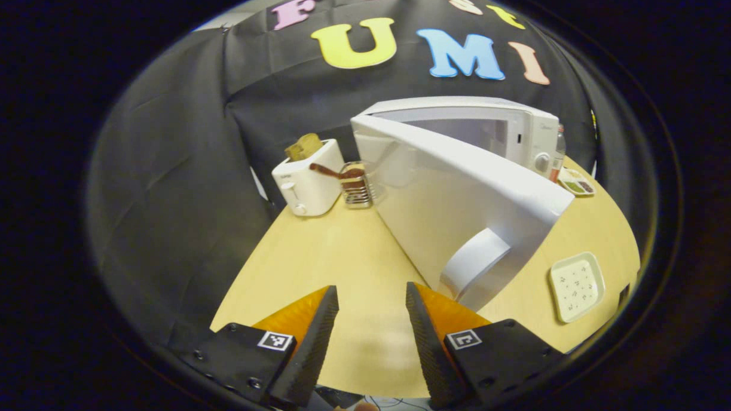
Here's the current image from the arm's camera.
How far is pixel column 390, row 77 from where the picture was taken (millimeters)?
~624 millimeters
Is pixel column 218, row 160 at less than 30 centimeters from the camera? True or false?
False
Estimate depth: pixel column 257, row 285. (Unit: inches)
~13.6 inches
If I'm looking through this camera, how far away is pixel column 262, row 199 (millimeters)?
~889 millimeters
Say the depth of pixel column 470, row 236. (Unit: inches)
~5.1 inches
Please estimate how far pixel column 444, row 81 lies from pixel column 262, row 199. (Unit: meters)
~1.089 meters
